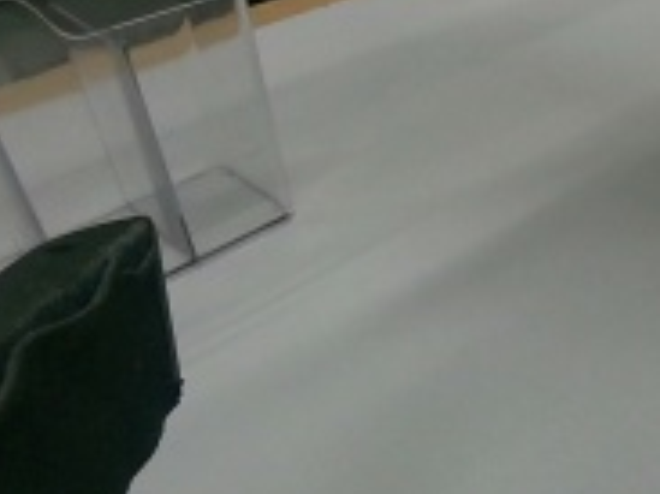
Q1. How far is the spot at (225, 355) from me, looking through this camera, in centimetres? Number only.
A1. 24.7

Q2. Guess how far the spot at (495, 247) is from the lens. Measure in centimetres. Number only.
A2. 27.1

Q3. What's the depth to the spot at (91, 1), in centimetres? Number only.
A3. 29.2

